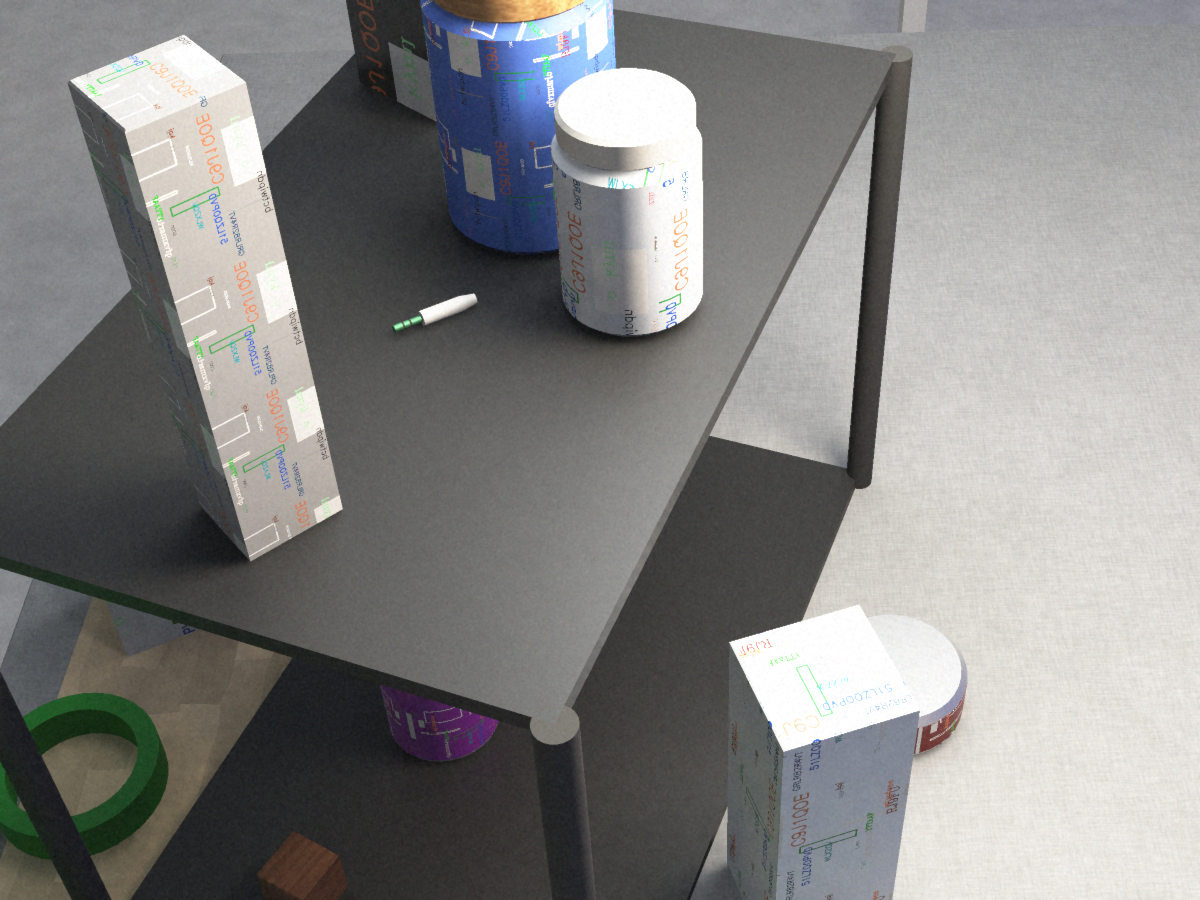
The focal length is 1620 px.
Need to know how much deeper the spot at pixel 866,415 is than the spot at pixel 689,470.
Around 38.9cm
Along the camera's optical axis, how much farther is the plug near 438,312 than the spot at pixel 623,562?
Around 10.6cm
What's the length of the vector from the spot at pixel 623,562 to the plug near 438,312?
Around 17.1cm
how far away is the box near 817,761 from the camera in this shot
Around 73.7cm
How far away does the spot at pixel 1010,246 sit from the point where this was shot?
Around 129.0cm
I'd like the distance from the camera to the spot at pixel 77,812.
Around 94.6cm
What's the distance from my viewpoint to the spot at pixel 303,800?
Around 93.5cm
